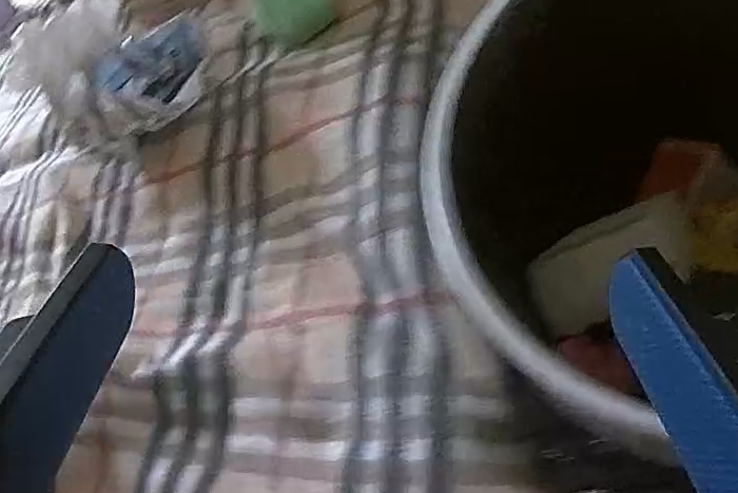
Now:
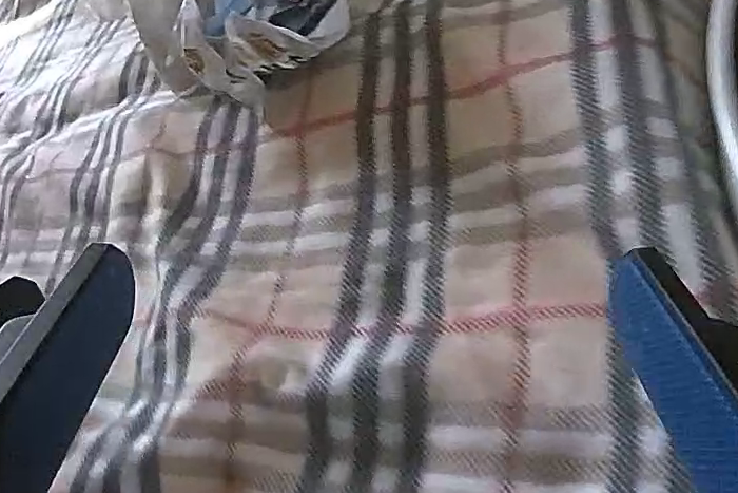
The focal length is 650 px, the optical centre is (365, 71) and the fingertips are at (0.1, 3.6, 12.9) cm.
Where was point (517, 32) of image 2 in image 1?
[319, 95]
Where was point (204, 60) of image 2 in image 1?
[88, 125]
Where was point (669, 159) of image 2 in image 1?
[402, 195]
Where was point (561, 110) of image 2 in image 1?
[339, 157]
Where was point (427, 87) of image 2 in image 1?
[254, 141]
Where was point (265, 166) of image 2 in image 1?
[140, 207]
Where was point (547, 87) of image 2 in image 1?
[333, 139]
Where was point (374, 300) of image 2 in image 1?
[206, 307]
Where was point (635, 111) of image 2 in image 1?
[384, 158]
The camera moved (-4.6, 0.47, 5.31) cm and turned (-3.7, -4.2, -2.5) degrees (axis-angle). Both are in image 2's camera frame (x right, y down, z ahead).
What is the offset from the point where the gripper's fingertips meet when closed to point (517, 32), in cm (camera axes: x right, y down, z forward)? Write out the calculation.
In image 1: (319, 95)
Lens distortion: small
Corrected for the turn = (319, 95) rotated by (3.7, 4.2, 2.5) degrees = (367, 52)
Shift in x = 367 − 517 = -150 px
Pixels from centre = 367 − 365 = 2 px
Depth = (focal length × move right − pixels from centre × move ahead) ÷ shift = (650 × (-4.6) − 2 × 5.31) ÷ (-150) = (-2990 − 10.62) ÷ (-150) = -3000.62 ÷ (-150) = 20.0 cm
Right of the camera = (x − centre x) × depth ÷ focal length = (517 − 365) × 20.0 ÷ 650 = 4.7 cm
Down from the camera = (y − centre y) × depth ÷ focal length = (32 − 71) × 20.0 ÷ 650 = -1.2 cm
From the fingertips = (right, down, depth) − fingertips = (4.7, -1.2, 20.0) − (0.1, 3.6, 12.9) = (4.6, -4.8, 7.1) cm
Between the fingers? no
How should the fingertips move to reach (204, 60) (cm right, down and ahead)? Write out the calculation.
In image 1: (88, 125)
Lens distortion: too large to triangulate
Estimated depth ≈ 22.1 cm
Right of the camera = (x − centre x) × depth ÷ focal length = (204 − 365) × 22.1 ÷ 650 = -5.5 cm
Down from the camera = (y − centre y) × depth ÷ focal length = (60 − 71) × 22.1 ÷ 650 = -0.4 cm
From the fingertips = (right, down, depth) − fingertips = (-5.5, -0.4, 22.1) − (0.1, 3.6, 12.9) = (-5.6, -4.0, 9.2) cm
Between the fingers? no
